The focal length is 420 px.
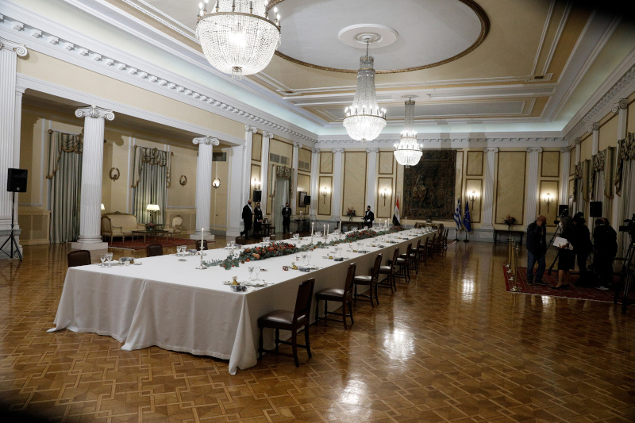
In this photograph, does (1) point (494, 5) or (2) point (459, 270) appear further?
(2) point (459, 270)

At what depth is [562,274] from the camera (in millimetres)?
8531

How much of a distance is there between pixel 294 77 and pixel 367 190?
30.9 ft

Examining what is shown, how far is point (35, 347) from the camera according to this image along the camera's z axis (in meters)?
4.17

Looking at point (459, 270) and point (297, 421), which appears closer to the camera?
point (297, 421)

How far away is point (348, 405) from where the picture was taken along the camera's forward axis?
11.3ft

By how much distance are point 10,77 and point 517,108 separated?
52.5 ft

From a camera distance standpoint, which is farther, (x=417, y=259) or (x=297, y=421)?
(x=417, y=259)

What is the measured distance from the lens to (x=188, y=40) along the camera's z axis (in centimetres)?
1068

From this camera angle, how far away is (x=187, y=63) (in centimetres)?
1238

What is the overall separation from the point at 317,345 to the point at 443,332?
68.9 inches

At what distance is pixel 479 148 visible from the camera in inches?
773

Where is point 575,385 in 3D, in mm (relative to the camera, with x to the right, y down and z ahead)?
(2466, 1659, 4004)

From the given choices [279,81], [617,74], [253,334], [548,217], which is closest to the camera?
[253,334]

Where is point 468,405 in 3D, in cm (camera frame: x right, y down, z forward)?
(127, 163, 353)

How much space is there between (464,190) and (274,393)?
1803cm

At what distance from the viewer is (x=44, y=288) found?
6.36 metres

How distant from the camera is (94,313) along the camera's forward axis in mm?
4625

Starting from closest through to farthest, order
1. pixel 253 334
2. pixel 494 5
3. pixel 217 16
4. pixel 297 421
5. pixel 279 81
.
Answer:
1. pixel 297 421
2. pixel 253 334
3. pixel 217 16
4. pixel 494 5
5. pixel 279 81

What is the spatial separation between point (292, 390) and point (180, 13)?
8.57 m

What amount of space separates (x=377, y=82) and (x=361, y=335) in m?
10.1

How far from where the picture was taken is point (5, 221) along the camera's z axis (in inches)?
327

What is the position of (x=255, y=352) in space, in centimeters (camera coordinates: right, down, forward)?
(-60, 136, 405)
